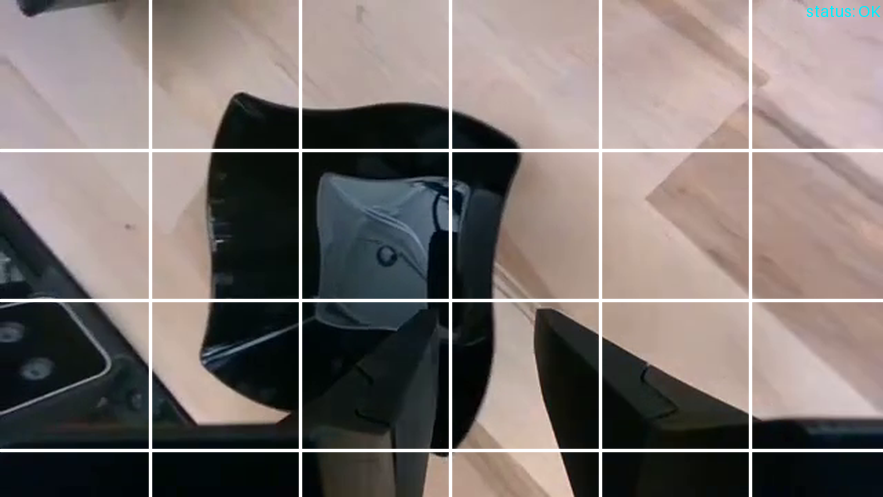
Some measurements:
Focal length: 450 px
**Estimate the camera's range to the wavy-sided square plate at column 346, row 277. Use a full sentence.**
From the viewpoint of this photo, the wavy-sided square plate at column 346, row 277 is 14.2 cm away.

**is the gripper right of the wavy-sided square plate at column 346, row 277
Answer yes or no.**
yes

